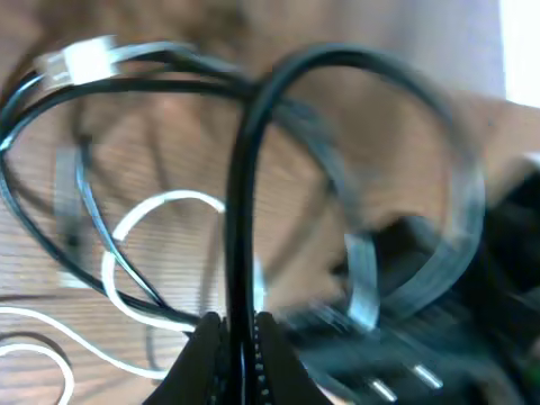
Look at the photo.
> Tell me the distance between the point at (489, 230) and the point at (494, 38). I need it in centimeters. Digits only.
55.3
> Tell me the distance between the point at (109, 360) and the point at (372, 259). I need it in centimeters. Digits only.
19.7
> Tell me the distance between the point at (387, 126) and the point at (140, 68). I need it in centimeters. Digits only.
31.5
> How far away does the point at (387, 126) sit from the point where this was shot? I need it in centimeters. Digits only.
42.3
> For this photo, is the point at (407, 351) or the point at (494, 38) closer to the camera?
point at (407, 351)
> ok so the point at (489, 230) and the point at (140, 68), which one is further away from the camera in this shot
point at (140, 68)
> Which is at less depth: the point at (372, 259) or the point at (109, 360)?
point at (372, 259)
